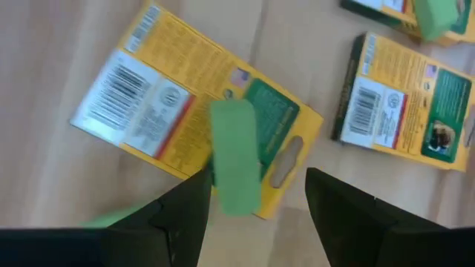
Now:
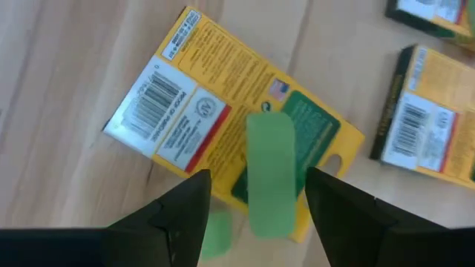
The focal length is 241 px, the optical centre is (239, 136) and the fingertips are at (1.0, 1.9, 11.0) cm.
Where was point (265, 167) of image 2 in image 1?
[230, 150]
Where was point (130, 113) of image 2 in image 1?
[97, 104]
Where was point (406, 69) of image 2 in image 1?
[359, 55]
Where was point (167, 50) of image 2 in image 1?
[129, 43]
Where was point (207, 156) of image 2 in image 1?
[174, 142]
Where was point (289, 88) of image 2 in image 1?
[250, 76]
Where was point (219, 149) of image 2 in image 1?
[185, 136]
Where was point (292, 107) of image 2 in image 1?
[254, 93]
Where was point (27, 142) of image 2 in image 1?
out of view
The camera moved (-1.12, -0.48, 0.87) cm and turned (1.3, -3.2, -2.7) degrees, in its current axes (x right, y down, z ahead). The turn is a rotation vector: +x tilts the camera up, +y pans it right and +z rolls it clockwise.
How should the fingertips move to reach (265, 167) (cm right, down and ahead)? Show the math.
Match in image 1: (230, 150)
Lens distortion: small
Without the rotation = (230, 150) rotated by (-1.3, 3.2, 2.7) degrees = (243, 155)
Shift in x = 243 − 265 = -22 px
Pixels from centre = 243 − 239 = 4 px
Depth = (focal length × move right − pixels from centre × move ahead) / shift = (241 × (-1.12) − 4 × 0.87) / (-22) = (-269.92 − 3.48) / (-22) = -273.4 / (-22) = 12.4 cm
Right of the camera = (x − centre x) × depth / focal length = (265 − 239) × 12.4 / 241 = 1.3 cm
Down from the camera = (y − centre y) × depth / focal length = (167 − 136) × 12.4 / 241 = 1.6 cm
From the fingertips = (right, down, depth) − fingertips = (1.3, 1.6, 12.4) − (1.0, 1.9, 11.0) = (0.3, -0.3, 1.4) cm
Between the fingers? maybe
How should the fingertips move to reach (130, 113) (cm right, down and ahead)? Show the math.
Match in image 1: (97, 104)
Lens distortion: small
Without the rotation = (97, 104) rotated by (-1.3, 3.2, 2.7) degrees = (116, 104)
Shift in x = 116 − 130 = -14 px
Pixels from centre = 116 − 239 = -123 px
Depth = (focal length × move right − pixels from centre × move ahead) / shift = (241 × (-1.12) − (-123) × 0.87) / (-14) = (-269.92 − (-107.01)) / (-14) = -162.91 / (-14) = 11.6 cm
Right of the camera = (x − centre x) × depth / focal length = (130 − 239) × 11.6 / 241 = -5.2 cm
Down from the camera = (y − centre y) × depth / focal length = (113 − 136) × 11.6 / 241 = -1.1 cm
From the fingertips = (right, down, depth) − fingertips = (-5.2, -1.1, 11.6) − (1.0, 1.9, 11.0) = (-6.2, -3.0, 0.6) cm
Between the fingers? no
